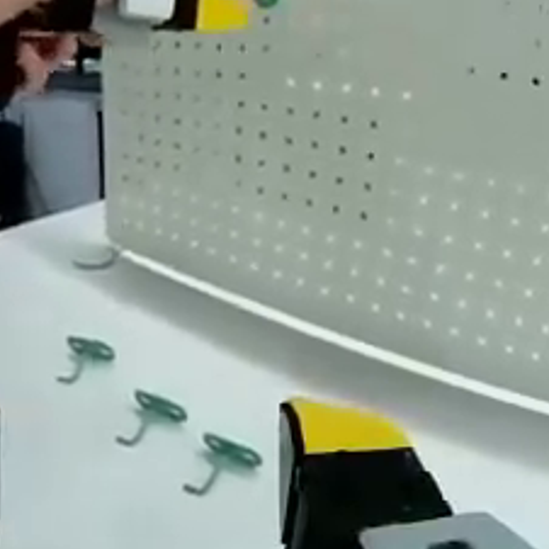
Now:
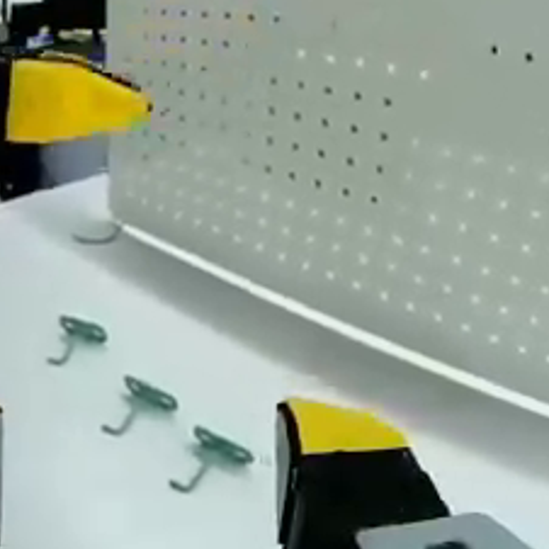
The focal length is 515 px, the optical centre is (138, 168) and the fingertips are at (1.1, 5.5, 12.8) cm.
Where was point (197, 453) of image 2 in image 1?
[208, 458]
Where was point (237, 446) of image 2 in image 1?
[246, 449]
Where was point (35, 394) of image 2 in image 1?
[47, 410]
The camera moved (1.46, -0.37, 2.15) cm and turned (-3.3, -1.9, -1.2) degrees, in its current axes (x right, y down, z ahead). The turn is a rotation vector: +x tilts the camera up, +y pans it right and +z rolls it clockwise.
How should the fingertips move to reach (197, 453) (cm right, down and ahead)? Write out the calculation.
In image 1: (208, 458)
Lens distortion: too large to triangulate
Estimated depth ≈ 29.4 cm
Right of the camera ≈ 3.8 cm
Down from the camera ≈ 18.3 cm
From the fingertips = (right, down, depth) − fingertips = (3.8, 18.3, 29.4) − (1.1, 5.5, 12.8) = (2.7, 12.8, 16.6) cm
Would closing now pinch that exact spot? no
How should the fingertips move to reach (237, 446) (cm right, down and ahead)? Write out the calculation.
In image 1: (246, 449)
Lens distortion: too large to triangulate
Estimated depth ≈ 27.8 cm
Right of the camera ≈ 6.1 cm
Down from the camera ≈ 17.0 cm
From the fingertips = (right, down, depth) − fingertips = (6.1, 17.0, 27.8) − (1.1, 5.5, 12.8) = (5.0, 11.5, 15.0) cm
Would closing now pinch that exact spot? no
